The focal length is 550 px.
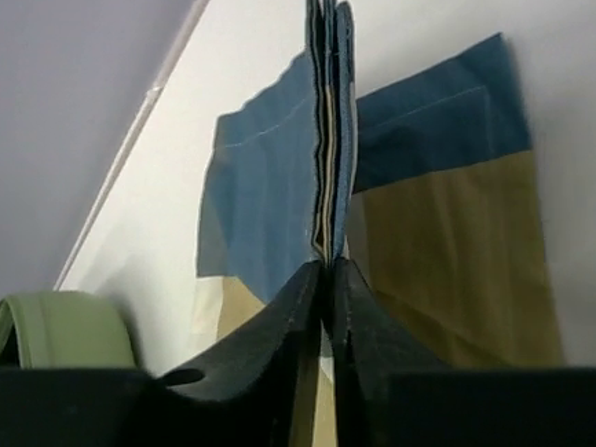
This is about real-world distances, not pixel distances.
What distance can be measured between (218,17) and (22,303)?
34.0 centimetres

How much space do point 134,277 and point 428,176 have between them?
0.500 meters

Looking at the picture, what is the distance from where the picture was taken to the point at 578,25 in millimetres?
225

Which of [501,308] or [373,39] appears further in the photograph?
[373,39]

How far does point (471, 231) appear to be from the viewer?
0.806 feet

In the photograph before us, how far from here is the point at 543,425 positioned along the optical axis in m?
0.030

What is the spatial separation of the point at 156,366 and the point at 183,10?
376 mm

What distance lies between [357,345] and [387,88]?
0.221 metres

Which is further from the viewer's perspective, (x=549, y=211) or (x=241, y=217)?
(x=241, y=217)

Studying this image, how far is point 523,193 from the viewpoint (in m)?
0.236

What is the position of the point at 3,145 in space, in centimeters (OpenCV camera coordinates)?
(-33.8, -9.1, 65.1)

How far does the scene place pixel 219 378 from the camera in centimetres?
7.4

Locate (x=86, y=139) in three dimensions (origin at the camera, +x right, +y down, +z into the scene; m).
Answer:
(-0.258, -0.103, 0.684)

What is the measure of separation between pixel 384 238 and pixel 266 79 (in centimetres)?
22.4

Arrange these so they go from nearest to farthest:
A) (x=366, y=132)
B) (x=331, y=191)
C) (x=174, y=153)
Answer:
(x=331, y=191) → (x=366, y=132) → (x=174, y=153)

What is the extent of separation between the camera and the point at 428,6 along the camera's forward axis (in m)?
0.297

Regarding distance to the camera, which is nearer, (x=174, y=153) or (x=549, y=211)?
(x=549, y=211)

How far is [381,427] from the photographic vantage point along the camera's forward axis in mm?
32

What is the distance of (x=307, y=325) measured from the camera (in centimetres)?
9.8

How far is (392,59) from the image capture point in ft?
1.051

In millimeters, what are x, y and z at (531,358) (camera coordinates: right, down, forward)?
(100, 58, 227)

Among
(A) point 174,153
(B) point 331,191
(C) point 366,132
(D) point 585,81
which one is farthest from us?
(A) point 174,153

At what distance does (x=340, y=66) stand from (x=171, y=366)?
0.495m
